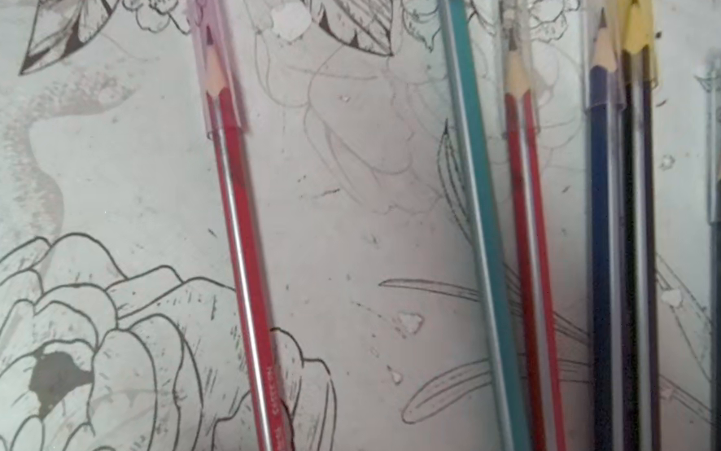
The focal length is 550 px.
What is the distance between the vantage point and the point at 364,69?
0.17m

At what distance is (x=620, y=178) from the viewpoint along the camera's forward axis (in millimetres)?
174

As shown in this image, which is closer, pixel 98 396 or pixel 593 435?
pixel 98 396

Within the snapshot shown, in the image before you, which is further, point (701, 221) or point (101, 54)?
point (701, 221)

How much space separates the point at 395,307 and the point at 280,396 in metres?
0.04

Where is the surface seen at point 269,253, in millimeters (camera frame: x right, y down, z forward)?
(-26, 7, 148)

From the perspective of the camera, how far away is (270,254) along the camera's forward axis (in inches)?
5.83

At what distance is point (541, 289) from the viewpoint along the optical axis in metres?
0.16

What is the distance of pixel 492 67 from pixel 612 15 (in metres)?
0.04

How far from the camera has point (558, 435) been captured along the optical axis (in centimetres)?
15.5

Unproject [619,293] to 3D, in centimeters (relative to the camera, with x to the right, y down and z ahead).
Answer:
(6.7, 1.7, 16.5)

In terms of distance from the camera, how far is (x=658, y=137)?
0.19 m

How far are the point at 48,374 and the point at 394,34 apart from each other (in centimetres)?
13.2

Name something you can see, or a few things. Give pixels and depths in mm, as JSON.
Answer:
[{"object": "lone red pencil", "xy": [262, 359], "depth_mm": 141}]

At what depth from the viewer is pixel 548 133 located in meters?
0.18

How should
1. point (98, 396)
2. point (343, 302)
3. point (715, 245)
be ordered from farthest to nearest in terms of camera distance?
point (715, 245), point (343, 302), point (98, 396)

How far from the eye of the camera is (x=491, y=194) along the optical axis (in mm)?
162

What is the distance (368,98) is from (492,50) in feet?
0.13
